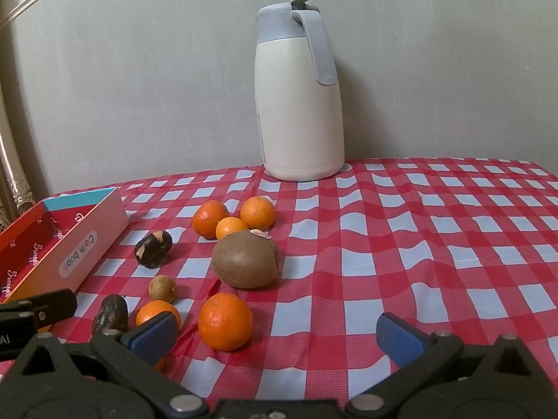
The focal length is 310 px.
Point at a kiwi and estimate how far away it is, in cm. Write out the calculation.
Location: (244, 260)
Opposite edges: (211, 256), (281, 262)
Size in the image = sqrt((281 - 211)^2 + (262 - 256)^2) = 70 px
True size ≈ 5.8 cm
Depth = focal length * true size / size in the image = 310 * 5.8 / 70 = 25.7 cm
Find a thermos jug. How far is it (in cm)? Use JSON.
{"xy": [299, 97], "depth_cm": 38.2}
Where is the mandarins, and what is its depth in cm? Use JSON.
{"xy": [225, 321], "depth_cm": 19.1}
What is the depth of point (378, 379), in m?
0.165
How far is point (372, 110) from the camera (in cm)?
50.2
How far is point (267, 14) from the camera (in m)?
0.336
